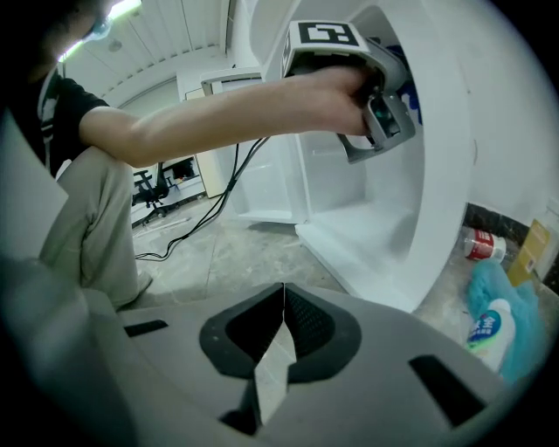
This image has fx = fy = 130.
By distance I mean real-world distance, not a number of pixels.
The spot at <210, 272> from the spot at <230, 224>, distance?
30.7cm

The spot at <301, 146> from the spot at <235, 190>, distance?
29.5cm

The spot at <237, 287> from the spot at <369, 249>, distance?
26.3cm

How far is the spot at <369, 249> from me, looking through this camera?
17.3cm

